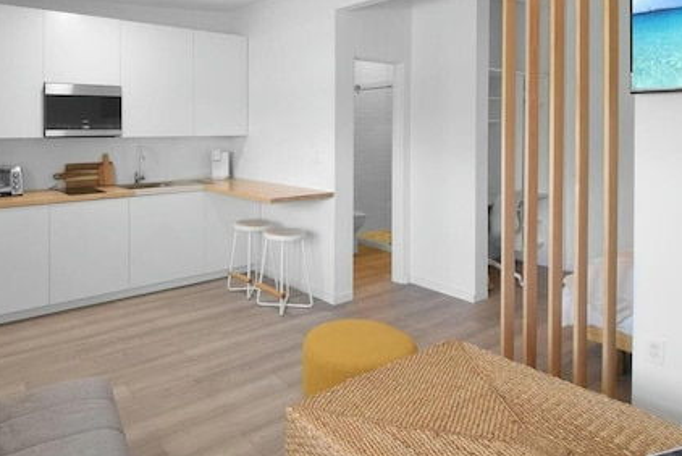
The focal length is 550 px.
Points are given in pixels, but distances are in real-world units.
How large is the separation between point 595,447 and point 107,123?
414 cm

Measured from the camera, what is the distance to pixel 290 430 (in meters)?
1.98

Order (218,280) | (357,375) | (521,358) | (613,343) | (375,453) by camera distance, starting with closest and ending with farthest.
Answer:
1. (375,453)
2. (357,375)
3. (613,343)
4. (521,358)
5. (218,280)

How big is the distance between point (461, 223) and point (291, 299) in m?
1.55

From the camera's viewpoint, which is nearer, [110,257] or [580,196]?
[580,196]

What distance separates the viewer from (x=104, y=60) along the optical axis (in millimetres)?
4444

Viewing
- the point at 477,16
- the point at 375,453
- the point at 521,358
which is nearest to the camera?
the point at 375,453

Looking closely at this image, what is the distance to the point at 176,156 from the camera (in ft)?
17.5

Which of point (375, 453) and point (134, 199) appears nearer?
point (375, 453)

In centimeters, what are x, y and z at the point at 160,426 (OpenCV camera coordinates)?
(-87, 95, 272)

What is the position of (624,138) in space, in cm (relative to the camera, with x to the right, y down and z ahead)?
(252, -81, 494)

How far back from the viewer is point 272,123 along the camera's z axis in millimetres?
5024

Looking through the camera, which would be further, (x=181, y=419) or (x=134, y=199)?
(x=134, y=199)

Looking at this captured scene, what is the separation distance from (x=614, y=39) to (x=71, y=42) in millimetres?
3888

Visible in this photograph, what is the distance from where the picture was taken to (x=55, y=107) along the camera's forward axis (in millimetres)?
4233

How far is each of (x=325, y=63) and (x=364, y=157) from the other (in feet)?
8.58

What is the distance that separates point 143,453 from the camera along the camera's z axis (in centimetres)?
250

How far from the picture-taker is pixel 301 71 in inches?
181

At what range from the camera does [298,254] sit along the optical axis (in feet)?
16.0

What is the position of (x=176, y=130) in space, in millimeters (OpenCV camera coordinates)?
(-1493, -893, 4932)

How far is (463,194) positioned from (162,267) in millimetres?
2634

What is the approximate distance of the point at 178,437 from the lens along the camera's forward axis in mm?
2631

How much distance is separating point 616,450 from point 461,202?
2996 mm
